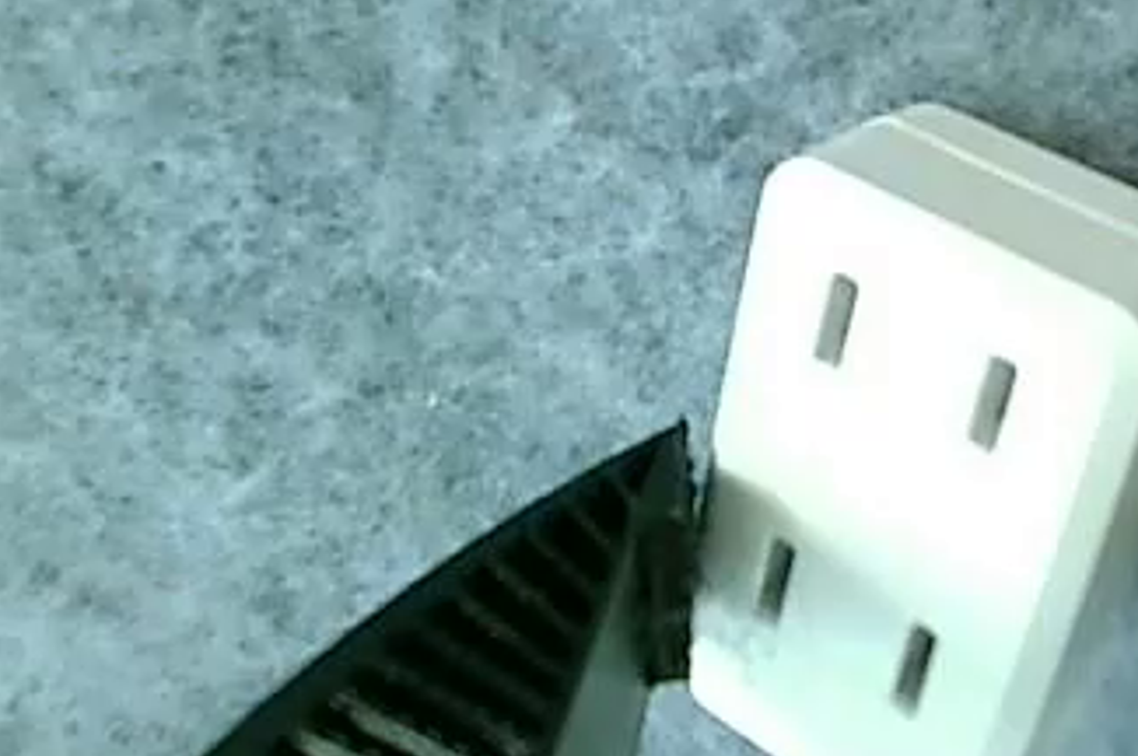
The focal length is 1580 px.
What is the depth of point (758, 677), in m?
0.12
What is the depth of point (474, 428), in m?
0.13
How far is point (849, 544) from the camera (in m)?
0.11
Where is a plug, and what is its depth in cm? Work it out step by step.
Pixel: (982, 341)
Opposite edges: (722, 392), (1136, 571)
Apparent size = √((1136 - 722)² + (571 - 392)²) = 451 px
Actual size ≈ 3.2 cm
Depth = focal length × actual size / apparent size = 1580 × 3.2 / 451 = 11.2 cm
